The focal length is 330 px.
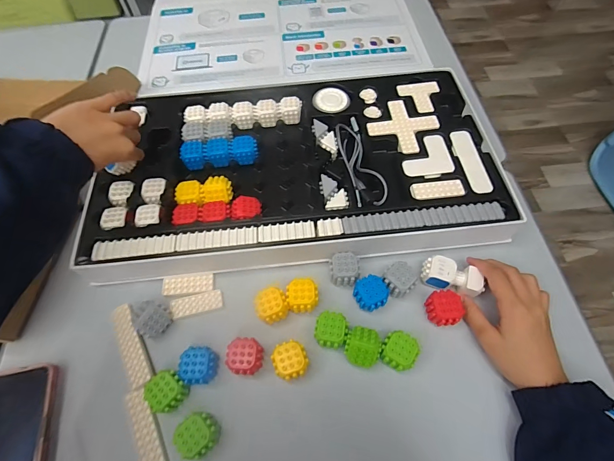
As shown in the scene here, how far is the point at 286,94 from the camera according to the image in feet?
1.729

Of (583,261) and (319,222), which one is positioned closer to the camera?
(319,222)

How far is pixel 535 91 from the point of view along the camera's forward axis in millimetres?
1496

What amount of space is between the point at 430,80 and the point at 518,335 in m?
0.393

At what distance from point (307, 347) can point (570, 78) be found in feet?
5.626

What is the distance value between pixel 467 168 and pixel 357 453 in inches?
14.42

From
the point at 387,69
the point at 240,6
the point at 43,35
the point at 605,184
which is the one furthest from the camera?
the point at 605,184

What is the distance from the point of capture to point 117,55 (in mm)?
710

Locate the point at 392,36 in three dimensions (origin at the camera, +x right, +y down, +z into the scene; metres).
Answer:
(0.168, -0.382, 0.655)

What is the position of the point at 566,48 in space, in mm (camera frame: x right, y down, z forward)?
(1234, -864, 1584)

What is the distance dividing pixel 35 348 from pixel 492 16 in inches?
89.82

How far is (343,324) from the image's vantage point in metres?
0.367

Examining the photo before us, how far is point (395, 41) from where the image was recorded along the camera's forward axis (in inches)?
25.51

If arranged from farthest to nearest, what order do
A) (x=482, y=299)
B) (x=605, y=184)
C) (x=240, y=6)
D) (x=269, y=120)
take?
(x=605, y=184)
(x=240, y=6)
(x=269, y=120)
(x=482, y=299)

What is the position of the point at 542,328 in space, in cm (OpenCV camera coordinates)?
(24.4, 10.1, 34.4)

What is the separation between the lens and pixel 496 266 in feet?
1.275

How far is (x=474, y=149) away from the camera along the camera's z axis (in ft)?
1.504

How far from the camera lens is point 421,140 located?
0.474m

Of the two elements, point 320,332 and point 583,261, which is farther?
point 583,261

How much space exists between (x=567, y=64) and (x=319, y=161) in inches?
63.03

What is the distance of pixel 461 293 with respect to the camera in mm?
404

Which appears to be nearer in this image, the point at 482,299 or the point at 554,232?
the point at 482,299

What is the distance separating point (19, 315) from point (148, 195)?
20.6 cm
